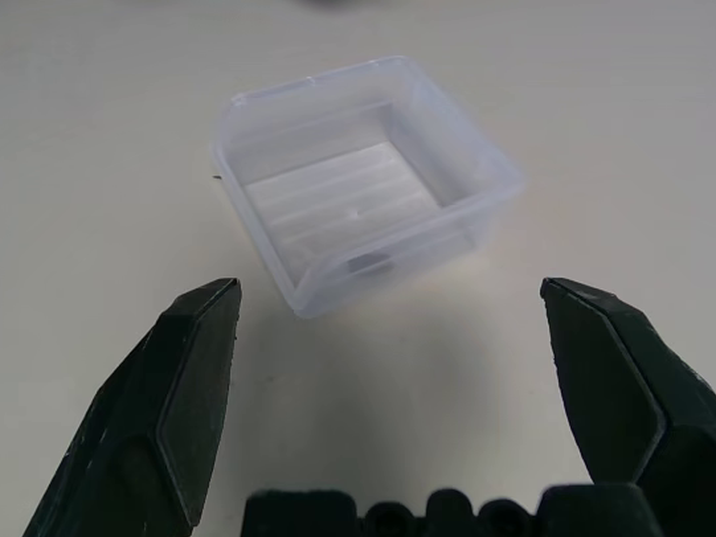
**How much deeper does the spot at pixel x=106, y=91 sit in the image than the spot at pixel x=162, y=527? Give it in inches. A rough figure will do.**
8

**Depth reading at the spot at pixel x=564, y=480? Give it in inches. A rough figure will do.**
7

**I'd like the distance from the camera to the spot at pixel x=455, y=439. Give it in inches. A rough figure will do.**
7

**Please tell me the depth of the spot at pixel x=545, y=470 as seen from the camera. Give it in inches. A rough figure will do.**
7

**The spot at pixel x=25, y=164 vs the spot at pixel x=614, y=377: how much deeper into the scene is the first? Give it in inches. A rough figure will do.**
6

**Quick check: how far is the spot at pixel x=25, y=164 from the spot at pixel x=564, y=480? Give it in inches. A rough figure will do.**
11

